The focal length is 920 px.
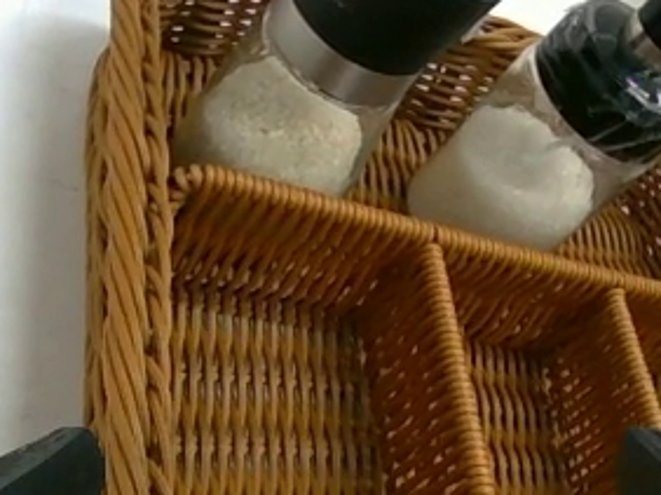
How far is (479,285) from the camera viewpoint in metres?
0.326

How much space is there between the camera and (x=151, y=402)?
0.222m

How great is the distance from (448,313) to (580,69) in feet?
0.311

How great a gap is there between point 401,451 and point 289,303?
6.7 centimetres

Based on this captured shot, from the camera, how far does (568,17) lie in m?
0.321

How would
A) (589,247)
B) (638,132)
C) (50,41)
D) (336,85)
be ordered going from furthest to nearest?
(589,247)
(50,41)
(638,132)
(336,85)

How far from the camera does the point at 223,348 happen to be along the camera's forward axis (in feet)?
0.998

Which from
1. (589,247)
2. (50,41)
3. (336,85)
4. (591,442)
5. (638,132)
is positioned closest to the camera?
(336,85)

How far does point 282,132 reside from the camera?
0.296 meters

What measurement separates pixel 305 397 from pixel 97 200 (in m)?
0.093

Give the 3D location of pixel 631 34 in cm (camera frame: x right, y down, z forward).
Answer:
(10.2, -7.2, 31.2)

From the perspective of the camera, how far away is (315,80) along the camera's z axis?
0.918 ft

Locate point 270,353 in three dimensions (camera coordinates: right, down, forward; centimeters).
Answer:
(-2.0, 3.6, 31.2)

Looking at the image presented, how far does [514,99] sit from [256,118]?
0.320 feet

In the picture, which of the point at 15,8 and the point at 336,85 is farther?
the point at 15,8

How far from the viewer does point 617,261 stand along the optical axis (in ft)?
1.423

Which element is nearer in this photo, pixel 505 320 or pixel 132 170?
pixel 132 170

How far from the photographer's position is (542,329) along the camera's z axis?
1.175 ft

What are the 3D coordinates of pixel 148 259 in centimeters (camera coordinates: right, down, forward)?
(-4.8, 0.4, 24.9)

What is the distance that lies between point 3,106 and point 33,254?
0.201ft

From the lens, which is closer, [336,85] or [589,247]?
[336,85]

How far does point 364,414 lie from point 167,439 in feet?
0.361

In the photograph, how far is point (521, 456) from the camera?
0.336 meters
